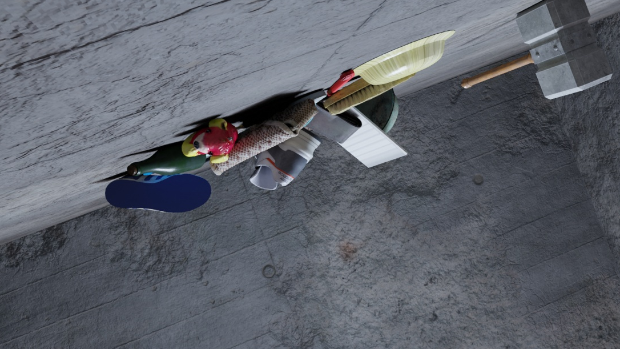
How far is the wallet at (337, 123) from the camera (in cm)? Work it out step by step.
Edges: (317, 108), (361, 126)
Real size ≈ 10.7 cm
Size in pixels = √((361 − 317)² + (126 − 108)²) = 48 px
Focal length ≈ 520 px
Distance = focal length × real size / size in pixels = 520 × 10.7 / 48 = 115.9 cm
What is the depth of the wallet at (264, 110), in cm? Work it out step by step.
Edges: (241, 121), (295, 96)
Real size ≈ 10.5 cm
Size in pixels = √((295 − 241)² + (121 − 96)²) = 60 px
Distance = focal length × real size / size in pixels = 520 × 10.5 / 60 = 91.0 cm
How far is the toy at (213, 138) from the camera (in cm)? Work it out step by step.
Edges: (183, 141), (236, 141)
Real size ≈ 8.4 cm
Size in pixels = 236 − 183 = 53 px
Distance = focal length × real size / size in pixels = 520 × 8.4 / 53 = 82.4 cm
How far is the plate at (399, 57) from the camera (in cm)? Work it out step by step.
Edges: (354, 72), (455, 31)
Real size ≈ 18.2 cm
Size in pixels = √((455 − 354)² + (72 − 31)²) = 109 px
Distance = focal length × real size / size in pixels = 520 × 18.2 / 109 = 86.8 cm
